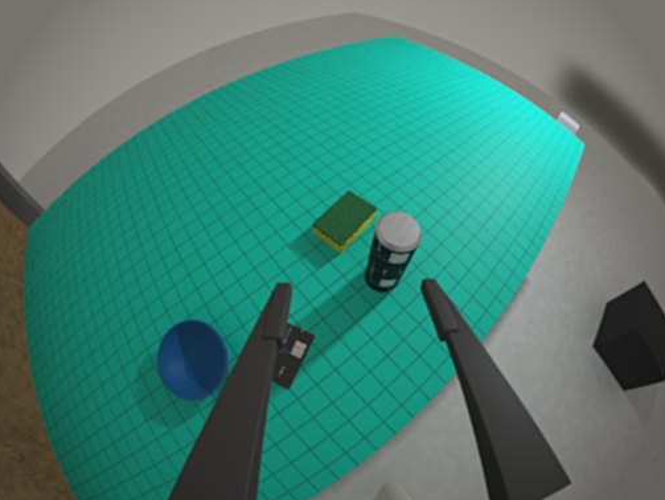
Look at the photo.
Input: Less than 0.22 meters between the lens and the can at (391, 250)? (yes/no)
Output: No
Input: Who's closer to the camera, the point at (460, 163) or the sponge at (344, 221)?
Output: The sponge at (344, 221)
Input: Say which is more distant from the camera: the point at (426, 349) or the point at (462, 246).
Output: The point at (462, 246)
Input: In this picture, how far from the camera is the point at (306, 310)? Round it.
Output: 0.38 meters
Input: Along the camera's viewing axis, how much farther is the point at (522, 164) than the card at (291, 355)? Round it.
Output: 0.19 meters
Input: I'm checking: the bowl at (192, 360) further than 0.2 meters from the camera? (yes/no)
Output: Yes
